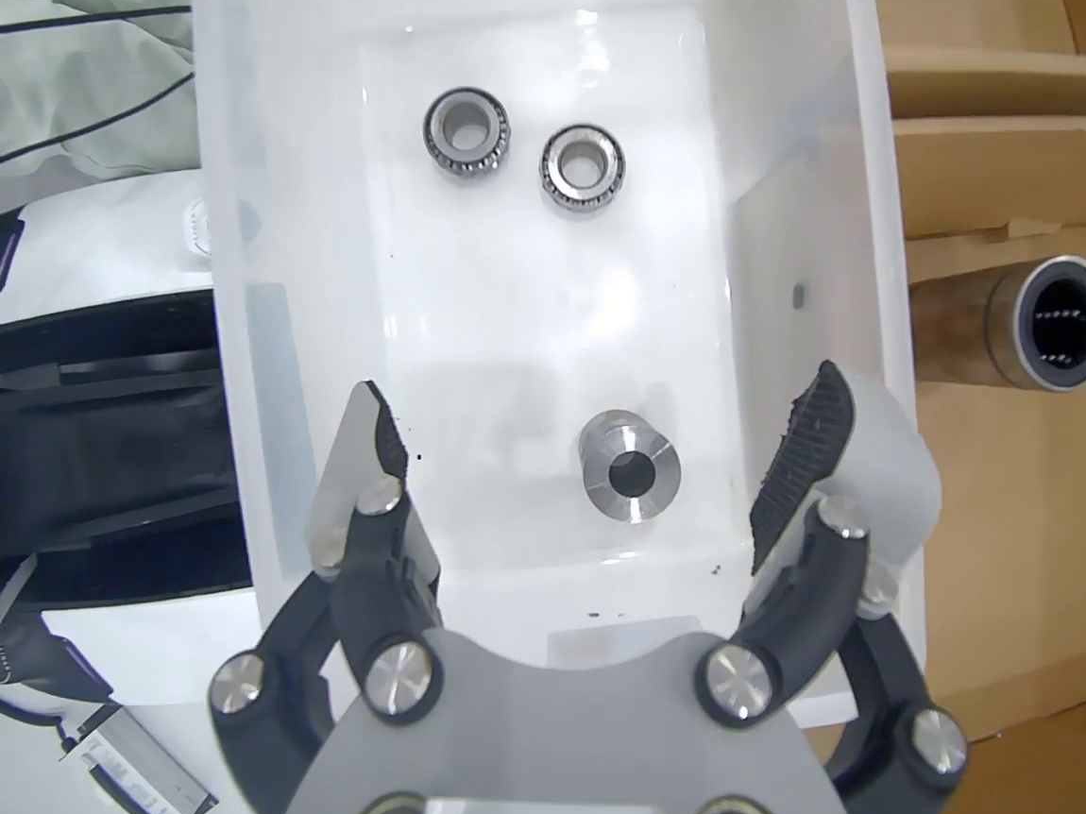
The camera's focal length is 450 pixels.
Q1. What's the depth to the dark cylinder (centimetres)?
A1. 16.6cm

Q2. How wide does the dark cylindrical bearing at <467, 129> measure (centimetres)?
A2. 3.7cm

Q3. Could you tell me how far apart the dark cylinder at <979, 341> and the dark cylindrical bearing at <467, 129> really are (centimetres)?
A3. 23.2cm

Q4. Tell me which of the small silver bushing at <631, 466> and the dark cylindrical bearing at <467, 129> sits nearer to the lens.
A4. the small silver bushing

